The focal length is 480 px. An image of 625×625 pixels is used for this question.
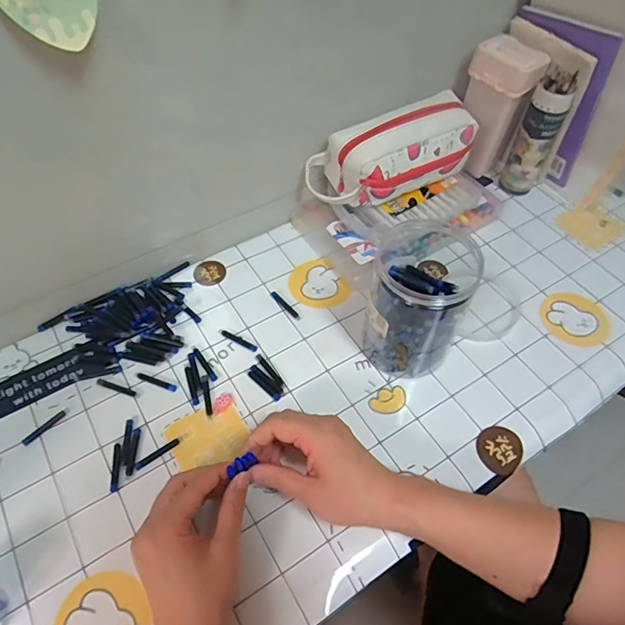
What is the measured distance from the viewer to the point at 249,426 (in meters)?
0.500

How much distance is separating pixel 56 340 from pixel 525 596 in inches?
21.17

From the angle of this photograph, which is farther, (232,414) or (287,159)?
(287,159)

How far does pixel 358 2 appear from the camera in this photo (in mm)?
508

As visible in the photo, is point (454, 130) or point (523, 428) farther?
point (454, 130)

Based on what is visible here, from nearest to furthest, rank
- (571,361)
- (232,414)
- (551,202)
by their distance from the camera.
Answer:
(232,414), (571,361), (551,202)

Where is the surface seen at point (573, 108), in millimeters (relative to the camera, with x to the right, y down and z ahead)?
(346, -270, 634)

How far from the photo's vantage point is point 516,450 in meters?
0.492

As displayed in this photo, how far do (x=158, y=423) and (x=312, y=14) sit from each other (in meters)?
0.455

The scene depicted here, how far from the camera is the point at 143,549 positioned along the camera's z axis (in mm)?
361

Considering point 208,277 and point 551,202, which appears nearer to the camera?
point 208,277

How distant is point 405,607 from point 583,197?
36.89 inches

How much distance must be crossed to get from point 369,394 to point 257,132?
339mm

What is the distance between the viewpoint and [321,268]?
630 mm

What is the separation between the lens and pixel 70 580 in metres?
0.418

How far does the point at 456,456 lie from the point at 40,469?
1.367 ft

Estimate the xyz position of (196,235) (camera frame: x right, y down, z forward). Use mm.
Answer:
(-155, -103, 640)

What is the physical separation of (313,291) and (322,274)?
3.2 centimetres

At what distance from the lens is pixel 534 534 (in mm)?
370

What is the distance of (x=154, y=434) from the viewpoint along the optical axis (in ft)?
1.617

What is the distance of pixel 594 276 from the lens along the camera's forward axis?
639mm

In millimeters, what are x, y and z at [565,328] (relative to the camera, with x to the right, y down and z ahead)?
(308, 20, 583)

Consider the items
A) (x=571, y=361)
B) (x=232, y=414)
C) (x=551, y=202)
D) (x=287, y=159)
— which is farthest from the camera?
(x=551, y=202)
